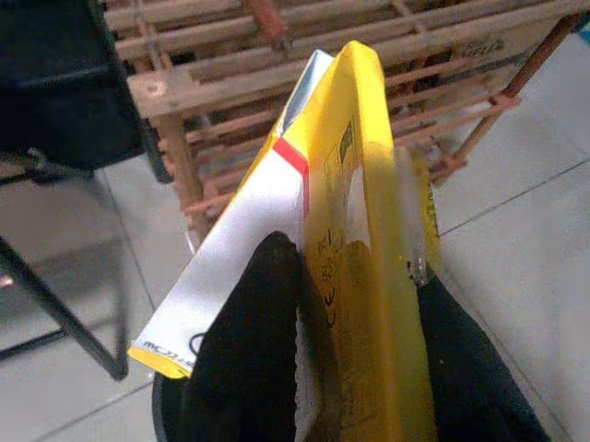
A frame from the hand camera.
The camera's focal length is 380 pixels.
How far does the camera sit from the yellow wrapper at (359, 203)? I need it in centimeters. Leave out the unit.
7.0

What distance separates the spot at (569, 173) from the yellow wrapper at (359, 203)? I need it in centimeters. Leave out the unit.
106.1

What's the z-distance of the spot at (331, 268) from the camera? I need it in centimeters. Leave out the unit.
8.3

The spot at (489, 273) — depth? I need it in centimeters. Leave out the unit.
76.5

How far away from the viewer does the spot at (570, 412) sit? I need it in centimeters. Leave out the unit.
65.3

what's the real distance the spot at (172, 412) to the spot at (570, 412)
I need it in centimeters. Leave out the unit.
67.3

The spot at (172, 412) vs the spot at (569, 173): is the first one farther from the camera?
Nope

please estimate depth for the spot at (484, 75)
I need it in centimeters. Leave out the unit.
63.0

